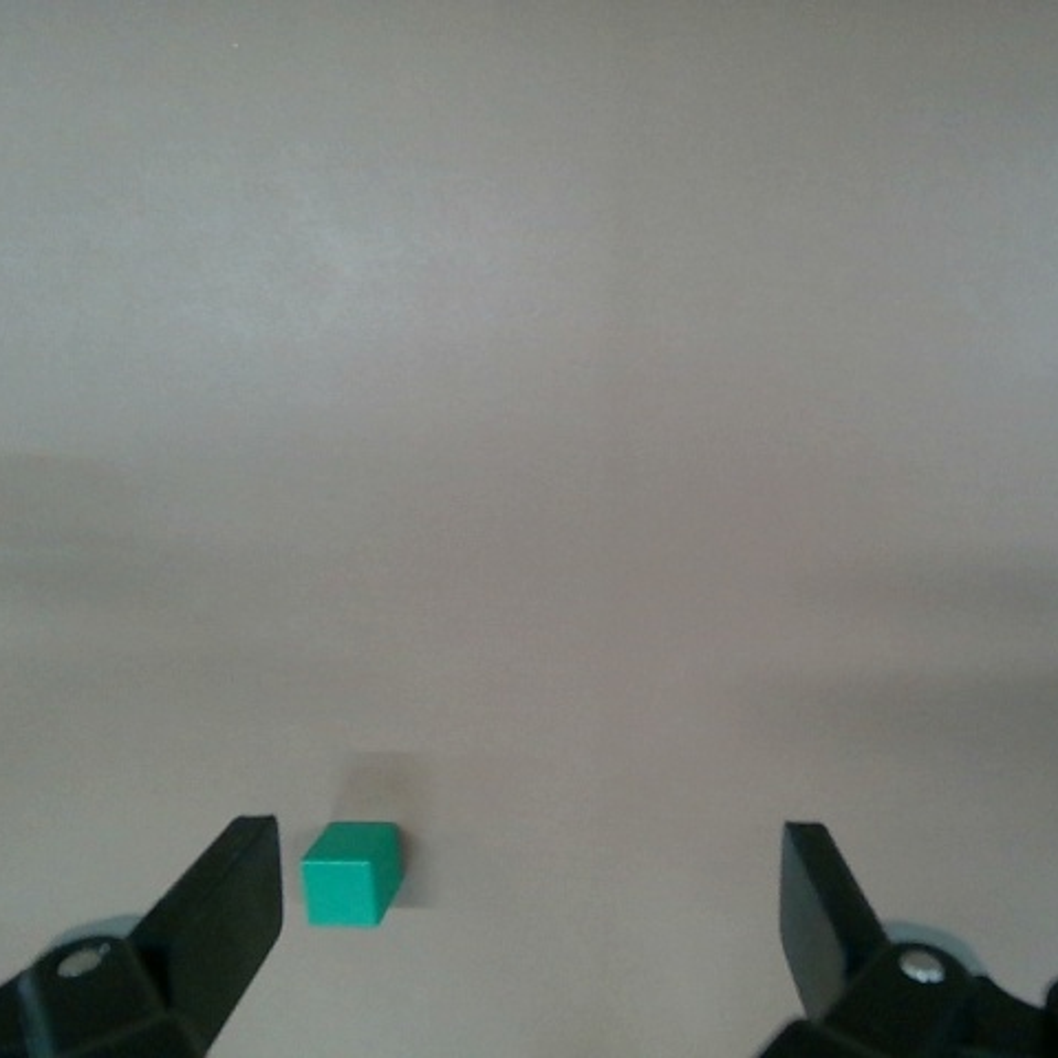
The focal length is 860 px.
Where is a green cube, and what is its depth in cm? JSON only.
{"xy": [353, 869], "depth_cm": 56.0}
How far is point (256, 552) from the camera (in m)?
0.568
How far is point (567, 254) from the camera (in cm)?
51.5
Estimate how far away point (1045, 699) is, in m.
0.538
